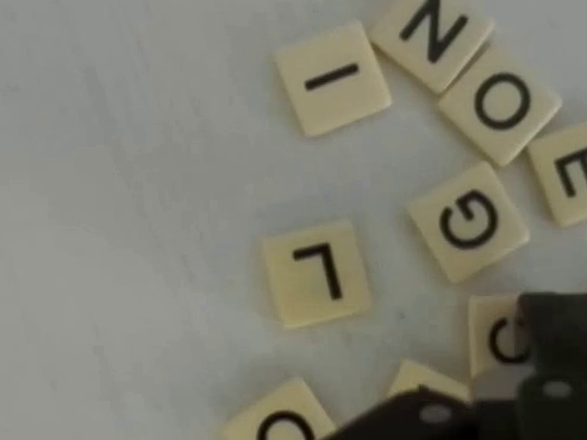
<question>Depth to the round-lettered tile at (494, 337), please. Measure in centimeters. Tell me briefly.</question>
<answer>The round-lettered tile at (494, 337) has a depth from the camera of 17.2 cm.</answer>
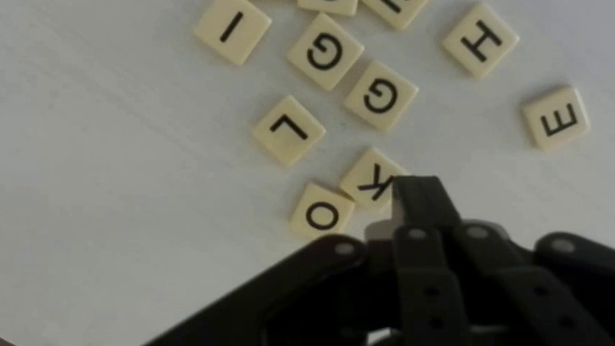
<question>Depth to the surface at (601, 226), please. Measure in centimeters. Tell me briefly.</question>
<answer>The surface at (601, 226) has a depth from the camera of 19.6 cm.</answer>
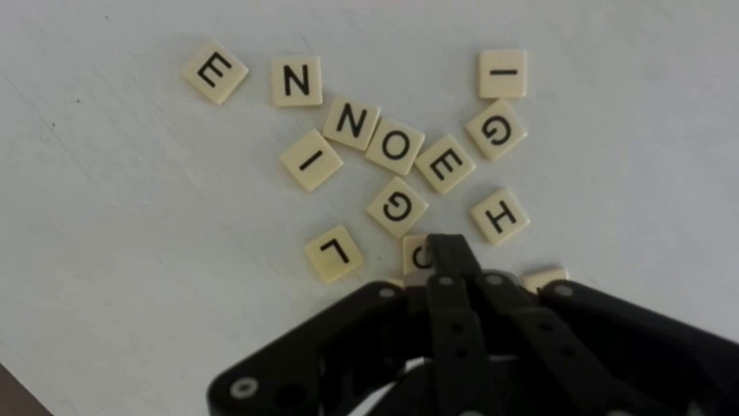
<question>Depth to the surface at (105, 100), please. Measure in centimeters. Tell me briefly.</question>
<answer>The surface at (105, 100) has a depth from the camera of 16.3 cm.</answer>
